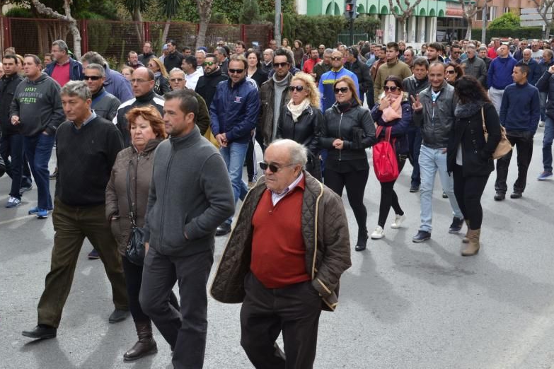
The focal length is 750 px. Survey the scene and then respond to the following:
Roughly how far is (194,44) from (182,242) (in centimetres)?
2309

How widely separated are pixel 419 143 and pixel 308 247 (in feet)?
24.7

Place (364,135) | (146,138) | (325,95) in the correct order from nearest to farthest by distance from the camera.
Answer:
(146,138) → (364,135) → (325,95)

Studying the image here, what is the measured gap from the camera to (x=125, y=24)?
22964 millimetres

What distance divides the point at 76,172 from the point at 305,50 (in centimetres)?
2435

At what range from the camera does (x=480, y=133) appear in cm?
772

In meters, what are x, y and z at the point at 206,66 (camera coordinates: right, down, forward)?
(-0.98, -1.63, 10.34)

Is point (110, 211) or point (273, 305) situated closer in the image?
point (273, 305)

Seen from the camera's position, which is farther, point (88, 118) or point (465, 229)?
point (465, 229)

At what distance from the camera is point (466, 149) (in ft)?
25.5

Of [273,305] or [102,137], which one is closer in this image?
[273,305]

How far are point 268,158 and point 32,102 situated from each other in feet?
19.5

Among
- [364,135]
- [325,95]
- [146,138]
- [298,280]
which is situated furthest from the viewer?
[325,95]

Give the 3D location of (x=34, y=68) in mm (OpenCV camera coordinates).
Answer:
(-2855, -1369, 8735)

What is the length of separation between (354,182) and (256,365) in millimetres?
3659

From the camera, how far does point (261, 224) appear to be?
397cm

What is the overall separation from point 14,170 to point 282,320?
6621 mm

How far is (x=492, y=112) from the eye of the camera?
25.3 feet

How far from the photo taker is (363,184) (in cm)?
770

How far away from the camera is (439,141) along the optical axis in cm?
813

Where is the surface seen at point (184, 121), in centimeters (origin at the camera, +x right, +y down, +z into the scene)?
(-55, -37, 446)

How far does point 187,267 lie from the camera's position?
4476mm

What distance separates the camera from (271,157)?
383 cm
